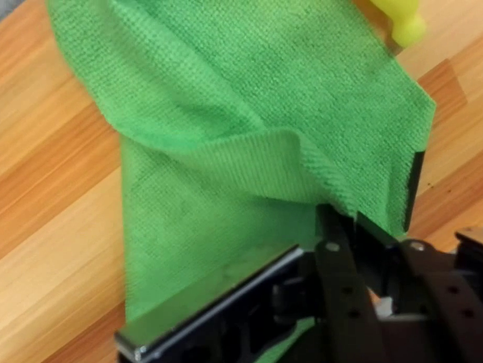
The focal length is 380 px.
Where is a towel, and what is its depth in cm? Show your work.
Pixel: (263, 105)
Edge pixels: (121, 151), (408, 77)
Apparent size = sqrt((408 - 121)**2 + (151 - 77)**2) = 296 px
Actual size ~ 14.5 cm
Distance = focal length * actual size / apparent size = 380 * 14.5 / 296 = 18.6 cm
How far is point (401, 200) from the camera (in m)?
0.215
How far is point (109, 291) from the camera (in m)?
0.218
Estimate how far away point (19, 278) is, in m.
0.207
